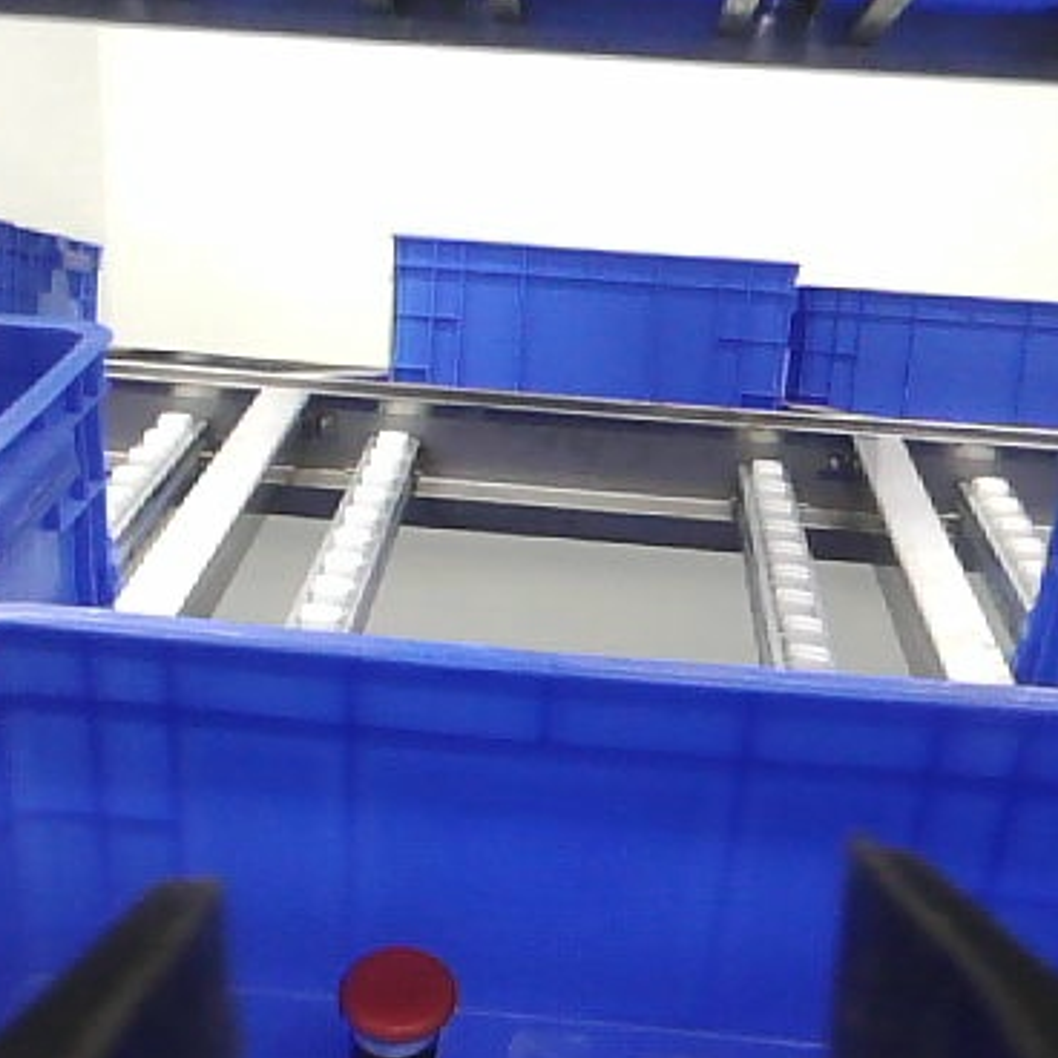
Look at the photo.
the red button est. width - 4 centimetres.
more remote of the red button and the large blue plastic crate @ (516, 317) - The large blue plastic crate.
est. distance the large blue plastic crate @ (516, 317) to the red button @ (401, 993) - 105 centimetres.
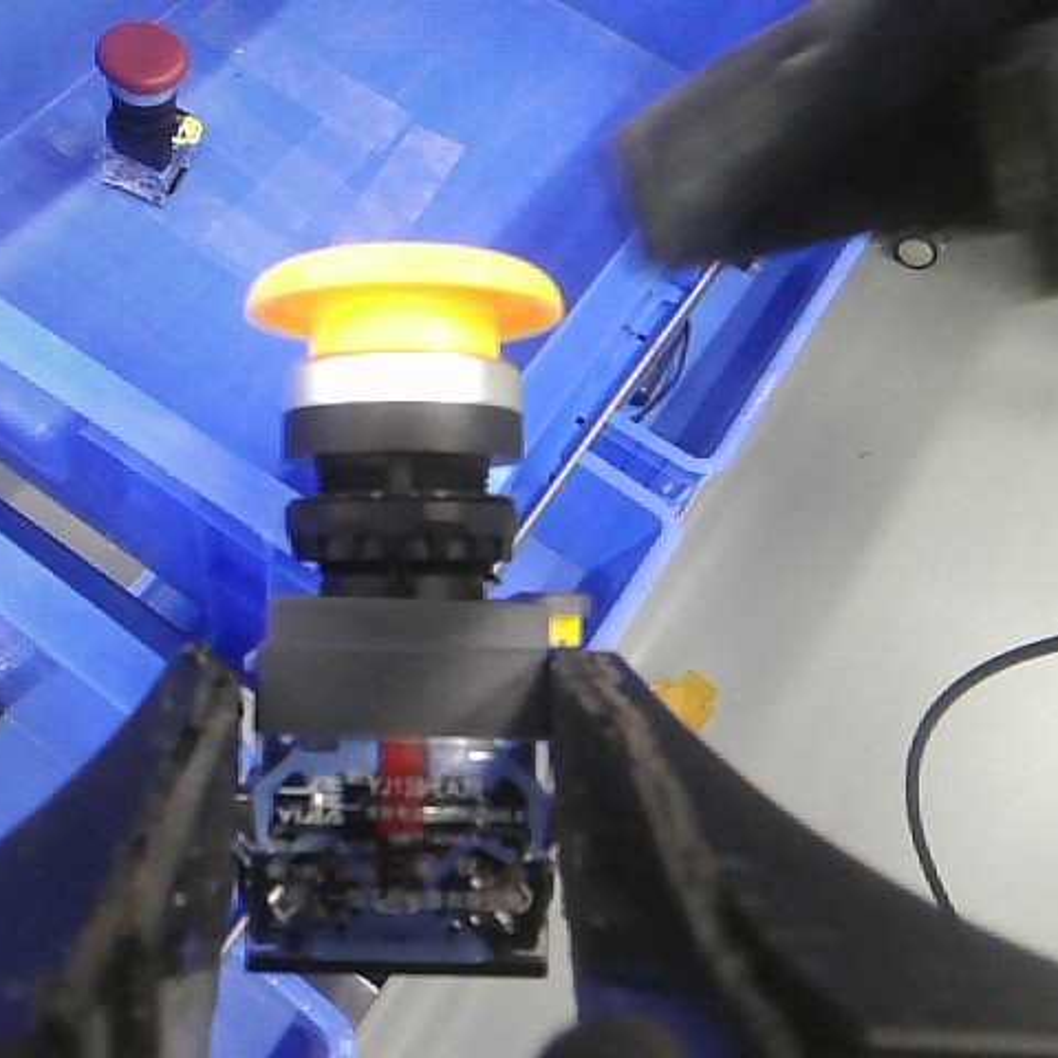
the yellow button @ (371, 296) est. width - 1 centimetre.
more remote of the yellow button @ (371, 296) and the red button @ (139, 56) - The red button.
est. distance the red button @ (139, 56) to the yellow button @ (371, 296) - 38 centimetres.
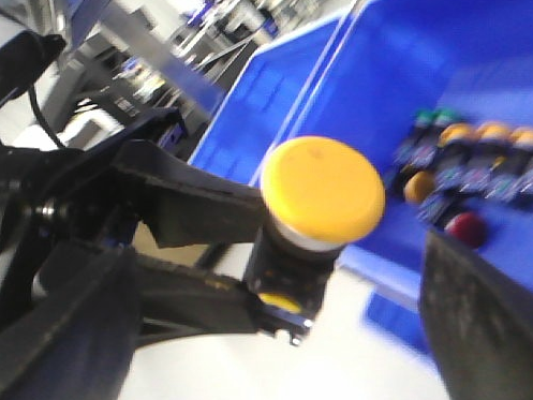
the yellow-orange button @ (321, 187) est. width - 4 centimetres.
